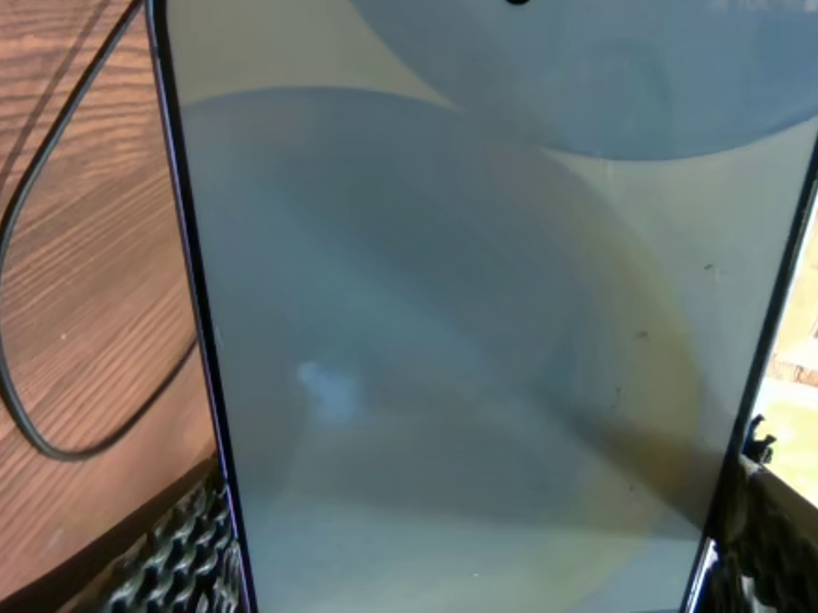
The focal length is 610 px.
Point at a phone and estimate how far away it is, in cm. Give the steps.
Location: (498, 131)
Opposite edges: (190, 277), (789, 277)
Apparent size = 789 - 190 = 599 px
Physical size ≈ 7.6 cm
Depth = focal length * physical size / apparent size = 610 * 7.6 / 599 = 7.7 cm
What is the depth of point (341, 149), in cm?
7.2
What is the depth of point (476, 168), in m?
0.072
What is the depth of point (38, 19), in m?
0.242
